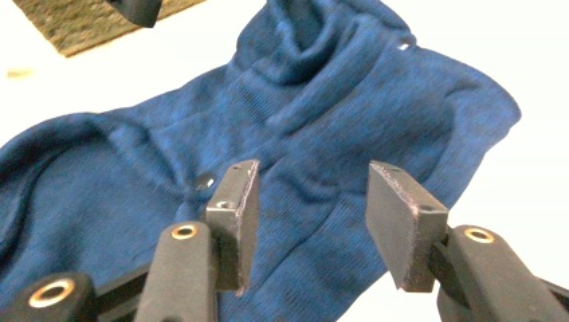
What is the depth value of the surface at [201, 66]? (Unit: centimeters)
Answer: 26.1 cm.
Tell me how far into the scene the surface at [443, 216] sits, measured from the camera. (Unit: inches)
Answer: 2.8 in.
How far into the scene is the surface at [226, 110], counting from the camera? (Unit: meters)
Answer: 0.213 m.
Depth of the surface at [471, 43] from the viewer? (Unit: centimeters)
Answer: 23.8 cm.
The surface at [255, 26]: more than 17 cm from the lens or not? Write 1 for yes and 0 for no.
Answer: 1
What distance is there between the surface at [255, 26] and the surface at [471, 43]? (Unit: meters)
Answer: 0.177 m.
